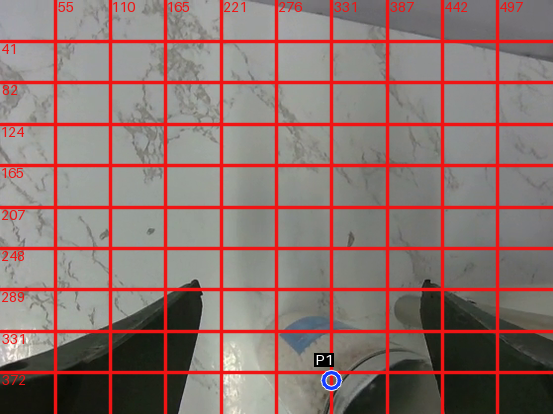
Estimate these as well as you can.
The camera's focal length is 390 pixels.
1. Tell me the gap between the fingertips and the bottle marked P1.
0.036 meters.
